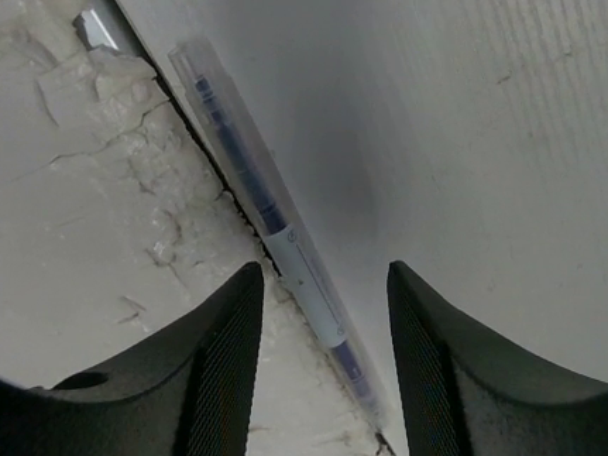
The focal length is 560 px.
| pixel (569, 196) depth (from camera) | 14.8 cm. |
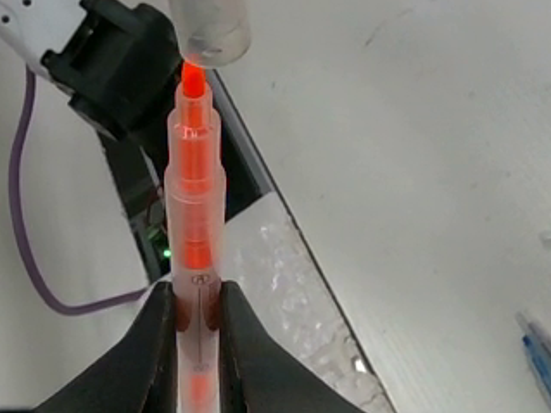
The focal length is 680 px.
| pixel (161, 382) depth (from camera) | 9.4 cm. |
